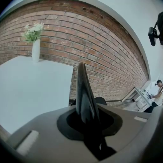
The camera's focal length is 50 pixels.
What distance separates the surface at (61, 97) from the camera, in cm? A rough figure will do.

Maybe 21 centimeters.

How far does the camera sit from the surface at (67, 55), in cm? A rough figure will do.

Its depth is about 46 centimeters.

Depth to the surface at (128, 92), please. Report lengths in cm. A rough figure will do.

Its depth is about 113 centimeters.

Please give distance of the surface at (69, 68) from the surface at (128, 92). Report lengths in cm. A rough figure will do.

About 186 centimeters, straight-line.

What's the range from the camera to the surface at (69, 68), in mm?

I'd estimate 468 millimeters.

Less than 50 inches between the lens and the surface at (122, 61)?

Yes.

